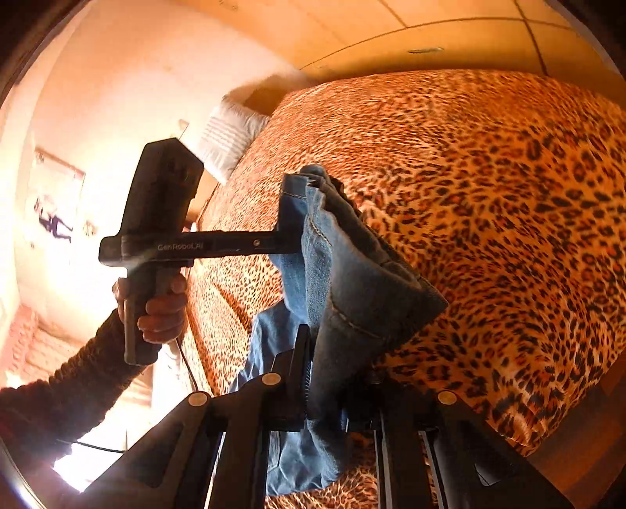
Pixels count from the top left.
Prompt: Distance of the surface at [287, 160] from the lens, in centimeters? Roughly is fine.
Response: About 69 cm from the camera.

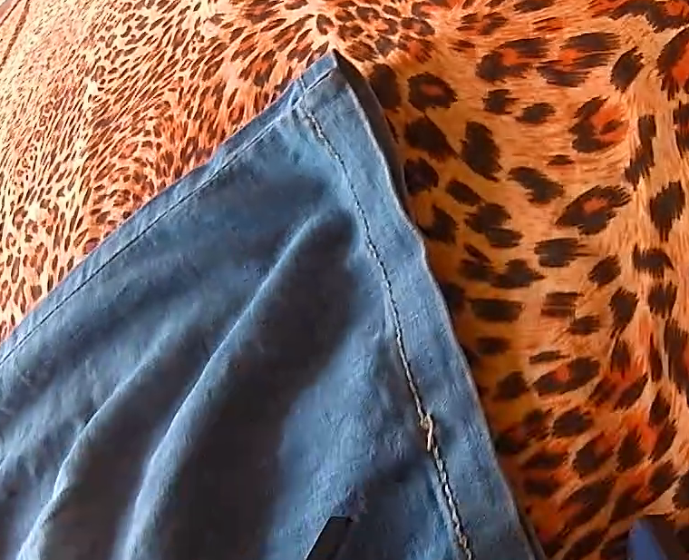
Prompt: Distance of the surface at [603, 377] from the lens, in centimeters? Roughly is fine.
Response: About 12 cm from the camera.

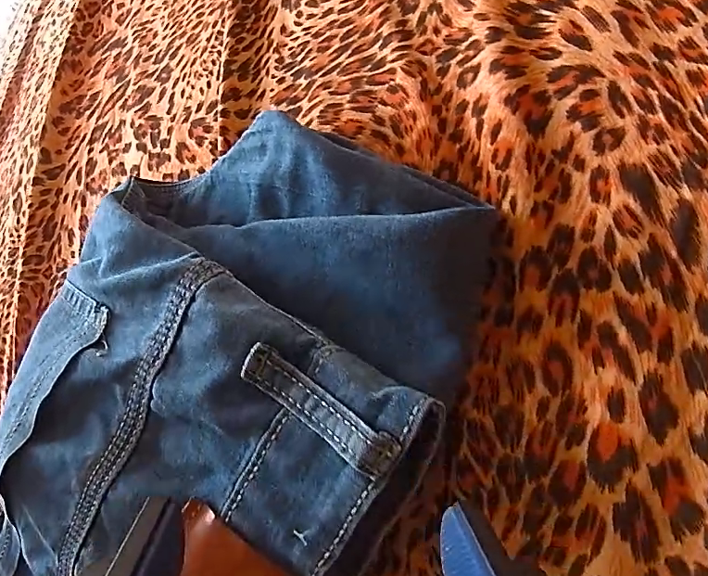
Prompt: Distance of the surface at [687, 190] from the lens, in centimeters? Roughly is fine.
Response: About 17 cm from the camera.

